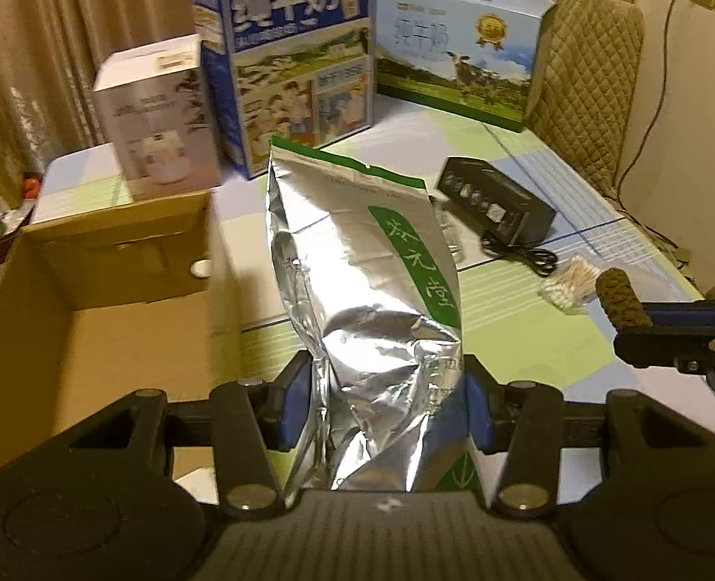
### For this image, determine the depth of the checked-cloth table at (525, 154). Use inches. It may not be in the frame, in which case answer n/a.
25.8 inches.

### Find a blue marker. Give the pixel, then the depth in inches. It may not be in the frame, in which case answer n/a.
n/a

### Give the pixel coordinates of the quilted chair. It may not be in the frame, in which case answer n/a.
(588, 67)

